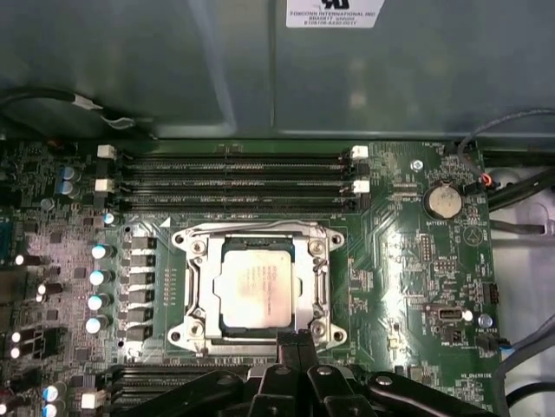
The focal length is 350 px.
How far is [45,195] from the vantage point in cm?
20.9

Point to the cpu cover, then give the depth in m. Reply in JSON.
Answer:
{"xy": [316, 291], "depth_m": 0.197}

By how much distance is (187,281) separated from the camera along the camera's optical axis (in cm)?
19.8

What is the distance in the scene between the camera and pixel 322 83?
0.507ft

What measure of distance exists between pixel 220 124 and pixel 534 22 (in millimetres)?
150

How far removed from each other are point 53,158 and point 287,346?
7.20 inches

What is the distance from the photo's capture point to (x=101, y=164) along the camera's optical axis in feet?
0.647

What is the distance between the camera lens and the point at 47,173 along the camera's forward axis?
211mm

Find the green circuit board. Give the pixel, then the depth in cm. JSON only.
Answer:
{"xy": [416, 261], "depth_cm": 20.7}

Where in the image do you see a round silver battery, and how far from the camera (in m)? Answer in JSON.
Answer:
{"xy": [442, 200], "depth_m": 0.207}

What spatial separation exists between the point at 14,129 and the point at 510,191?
0.304 metres

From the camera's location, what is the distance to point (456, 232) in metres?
0.210

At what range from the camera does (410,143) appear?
0.714 ft

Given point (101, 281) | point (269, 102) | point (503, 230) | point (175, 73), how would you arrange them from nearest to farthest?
1. point (175, 73)
2. point (269, 102)
3. point (101, 281)
4. point (503, 230)

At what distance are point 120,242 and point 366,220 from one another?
0.149m

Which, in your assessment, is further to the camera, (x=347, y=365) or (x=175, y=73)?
(x=347, y=365)

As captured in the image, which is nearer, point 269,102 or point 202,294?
point 269,102

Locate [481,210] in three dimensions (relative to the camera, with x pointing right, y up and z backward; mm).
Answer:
(128, 1, -212)

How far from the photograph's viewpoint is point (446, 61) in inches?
5.41

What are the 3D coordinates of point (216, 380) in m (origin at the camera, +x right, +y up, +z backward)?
(-0.018, -0.051, -0.104)
